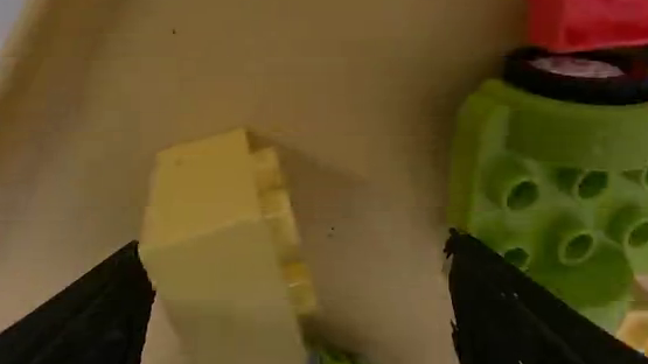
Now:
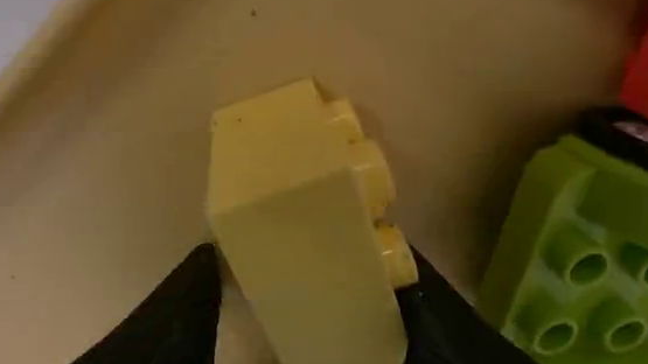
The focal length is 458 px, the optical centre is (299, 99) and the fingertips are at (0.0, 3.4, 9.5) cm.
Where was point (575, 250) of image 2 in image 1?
[506, 182]
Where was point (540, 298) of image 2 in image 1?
[488, 228]
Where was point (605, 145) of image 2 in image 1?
[522, 83]
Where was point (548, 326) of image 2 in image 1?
[502, 252]
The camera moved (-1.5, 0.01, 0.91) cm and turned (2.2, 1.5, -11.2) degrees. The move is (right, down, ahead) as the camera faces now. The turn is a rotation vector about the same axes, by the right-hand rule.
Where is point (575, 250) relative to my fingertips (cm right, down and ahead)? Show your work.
In image 1: (506, 182)
Lens distortion: small
Without the rotation = (506, 182) rotated by (-2.2, -1.5, 11.2) degrees = (472, 237)
Parallax in x = 472 - 575 = -103 px
Pixels from centre = 472 - 299 = 173 px
Depth = (focal length × move right - pixels from centre × move ahead) / parallax = (458 × (-1.5) - 173 × 0.91) / (-103) = (-687 - 157.43) / (-103) = -844.43 / (-103) = 8.2 cm
Right of the camera = (x - centre x) × depth / focal length = (575 - 299) × 8.2 / 458 = 4.9 cm
Down from the camera = (y - centre y) × depth / focal length = (250 - 99) × 8.2 / 458 = 2.7 cm
Offset = (right, down, depth) - fingertips = (4.9, 2.7, 8.2) - (0.0, 3.4, 9.5) = (4.9, -0.7, -1.3) cm
Would the fingertips close on that exact spot? maybe
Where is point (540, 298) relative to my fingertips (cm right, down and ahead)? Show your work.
In image 1: (488, 228)
Lens distortion: small
Without the rotation = (488, 228) rotated by (-2.2, -1.5, 11.2) degrees = (446, 279)
Parallax in x = 446 - 540 = -94 px
Pixels from centre = 446 - 299 = 147 px
Depth = (focal length × move right - pixels from centre × move ahead) / parallax = (458 × (-1.5) - 147 × 0.91) / (-94) = (-687 - 133.77) / (-94) = -820.77 / (-94) = 8.7 cm
Right of the camera = (x - centre x) × depth / focal length = (540 - 299) × 8.7 / 458 = 4.6 cm
Down from the camera = (y - centre y) × depth / focal length = (298 - 99) × 8.7 / 458 = 3.8 cm
Offset = (right, down, depth) - fingertips = (4.6, 3.8, 8.7) - (0.0, 3.4, 9.5) = (4.6, 0.4, -0.8) cm
Would the fingertips close on that exact spot? maybe
